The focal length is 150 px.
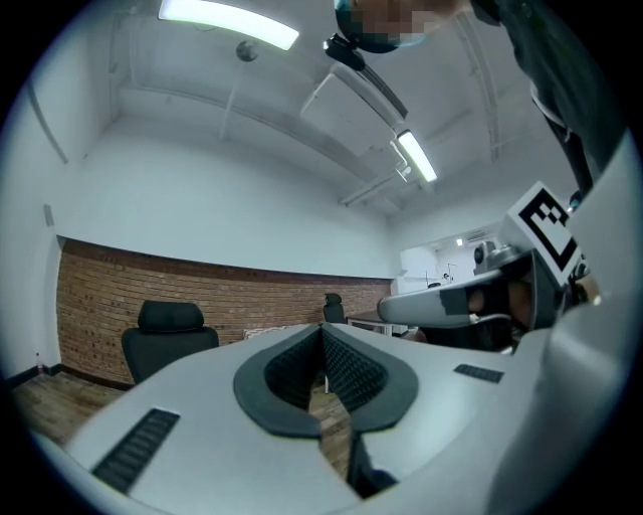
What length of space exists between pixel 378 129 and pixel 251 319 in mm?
2436

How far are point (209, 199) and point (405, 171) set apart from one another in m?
2.50

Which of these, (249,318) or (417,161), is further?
(417,161)

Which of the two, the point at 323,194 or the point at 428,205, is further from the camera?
the point at 428,205

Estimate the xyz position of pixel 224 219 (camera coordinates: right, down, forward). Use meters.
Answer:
(-0.963, -0.343, 1.412)

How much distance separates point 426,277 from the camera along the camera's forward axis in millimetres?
4787

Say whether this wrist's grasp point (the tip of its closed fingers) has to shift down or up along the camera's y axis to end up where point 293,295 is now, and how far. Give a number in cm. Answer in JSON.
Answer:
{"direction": "down", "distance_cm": 48.6}

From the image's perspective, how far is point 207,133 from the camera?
137.0 cm

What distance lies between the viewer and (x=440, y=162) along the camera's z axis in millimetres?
2114

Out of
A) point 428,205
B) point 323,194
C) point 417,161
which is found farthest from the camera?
point 428,205

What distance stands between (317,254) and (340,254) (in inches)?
17.18

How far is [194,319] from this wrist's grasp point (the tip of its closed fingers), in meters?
0.91

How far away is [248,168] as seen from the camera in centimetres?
167.3

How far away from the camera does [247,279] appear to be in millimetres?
1573

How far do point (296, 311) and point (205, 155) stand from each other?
2.21 m

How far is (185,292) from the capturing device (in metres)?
1.16

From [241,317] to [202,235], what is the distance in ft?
3.02

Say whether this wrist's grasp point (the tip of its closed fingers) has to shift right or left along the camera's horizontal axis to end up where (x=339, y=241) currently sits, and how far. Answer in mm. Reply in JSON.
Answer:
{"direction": "right", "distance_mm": 334}

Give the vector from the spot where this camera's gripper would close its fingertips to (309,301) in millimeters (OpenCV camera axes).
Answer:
(-111, 602, 1879)

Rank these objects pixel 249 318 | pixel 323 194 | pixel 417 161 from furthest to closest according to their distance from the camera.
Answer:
pixel 323 194
pixel 417 161
pixel 249 318

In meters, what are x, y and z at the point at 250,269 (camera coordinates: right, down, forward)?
(-0.749, 0.183, 1.613)

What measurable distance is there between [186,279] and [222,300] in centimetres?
41.8

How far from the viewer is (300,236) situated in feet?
6.43

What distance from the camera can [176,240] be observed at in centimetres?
109.3

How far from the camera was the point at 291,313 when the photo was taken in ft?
5.90

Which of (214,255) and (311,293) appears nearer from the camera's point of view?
(214,255)

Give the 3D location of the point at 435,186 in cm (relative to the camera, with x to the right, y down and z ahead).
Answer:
(263.6, -148.2, 272.4)
